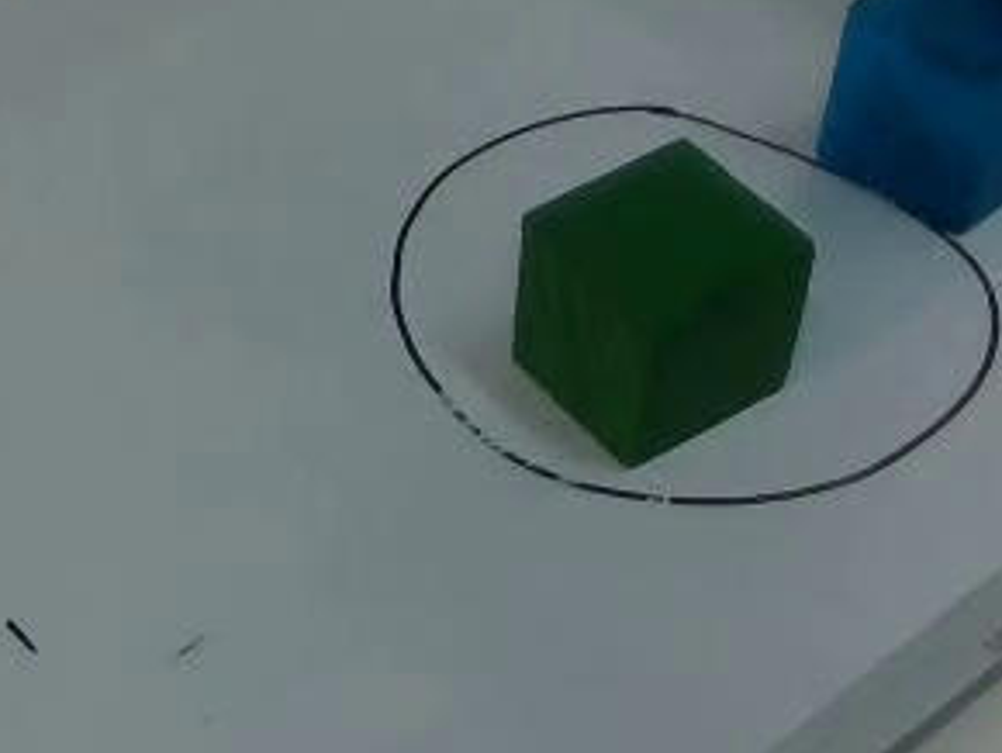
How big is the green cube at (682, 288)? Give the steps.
True span ≈ 7.4 cm
Edges: (524, 368), (799, 230)
Span in pixels = √((799 - 524)² + (368 - 230)²) = 308 px
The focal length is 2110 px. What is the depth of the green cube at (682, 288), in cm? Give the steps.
Distance from the camera = focal length × true span / span in pixels = 2110 × 7.4 / 308 = 50.7 cm
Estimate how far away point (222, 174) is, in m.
0.611
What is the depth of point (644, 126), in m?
0.613
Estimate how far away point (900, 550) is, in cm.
50.2
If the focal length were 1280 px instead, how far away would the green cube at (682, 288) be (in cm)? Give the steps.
Distance from the camera = focal length × true span / span in pixels = 1280 × 7.4 / 308 = 30.8 cm
